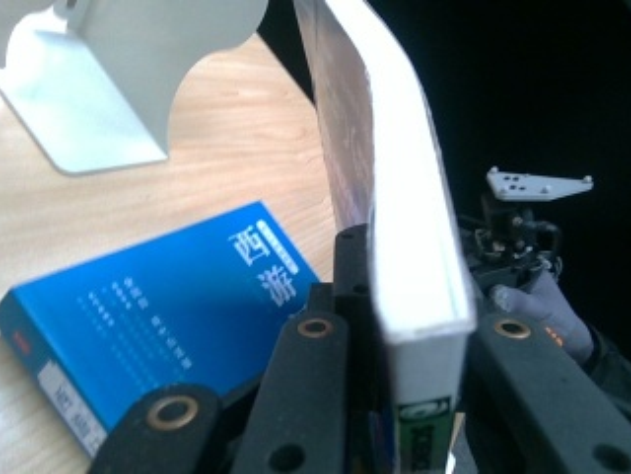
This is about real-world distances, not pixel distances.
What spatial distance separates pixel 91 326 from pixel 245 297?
8.9 centimetres

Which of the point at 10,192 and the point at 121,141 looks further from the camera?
the point at 121,141

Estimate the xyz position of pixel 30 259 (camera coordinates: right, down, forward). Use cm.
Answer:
(-15.7, 1.3, 24.7)

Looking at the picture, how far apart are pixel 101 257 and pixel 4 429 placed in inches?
3.34

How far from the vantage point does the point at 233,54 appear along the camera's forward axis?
1.720 feet

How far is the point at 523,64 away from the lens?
1030mm

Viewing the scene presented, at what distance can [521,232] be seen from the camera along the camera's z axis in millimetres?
320

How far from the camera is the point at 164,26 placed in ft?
1.055

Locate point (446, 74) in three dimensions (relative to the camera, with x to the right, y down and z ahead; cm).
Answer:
(35.1, -43.4, 111.5)

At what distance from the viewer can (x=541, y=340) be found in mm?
67

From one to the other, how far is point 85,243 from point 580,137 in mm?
1142

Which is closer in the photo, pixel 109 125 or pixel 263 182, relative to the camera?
pixel 109 125

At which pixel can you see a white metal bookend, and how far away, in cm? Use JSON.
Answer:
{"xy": [113, 89], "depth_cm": 35.8}

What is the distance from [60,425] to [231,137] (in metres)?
0.289

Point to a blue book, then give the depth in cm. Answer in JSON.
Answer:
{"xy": [164, 305], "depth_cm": 23.2}

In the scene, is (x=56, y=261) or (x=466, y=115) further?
(x=466, y=115)

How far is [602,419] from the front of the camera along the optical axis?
1.97 inches

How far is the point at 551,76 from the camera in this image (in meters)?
1.012

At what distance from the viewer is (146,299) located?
8.96 inches
